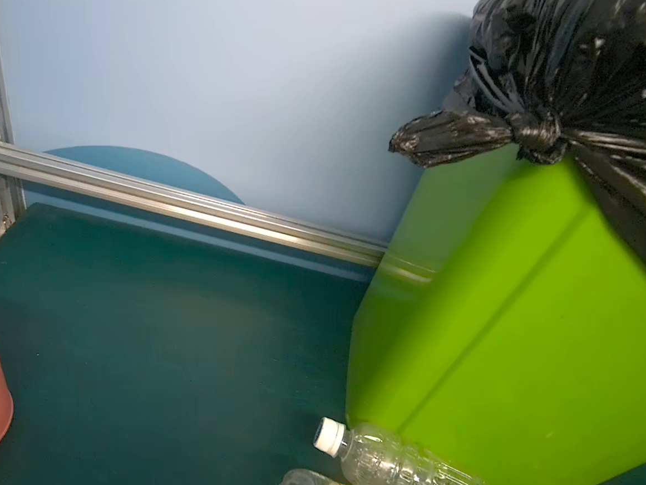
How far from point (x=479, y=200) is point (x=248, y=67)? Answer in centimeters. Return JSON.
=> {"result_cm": 32.9}
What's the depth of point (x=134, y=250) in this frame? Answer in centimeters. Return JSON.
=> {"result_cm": 50.2}
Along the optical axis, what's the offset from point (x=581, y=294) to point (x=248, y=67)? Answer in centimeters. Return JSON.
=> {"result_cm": 20.0}
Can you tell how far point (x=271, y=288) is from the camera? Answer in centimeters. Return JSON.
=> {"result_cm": 55.4}
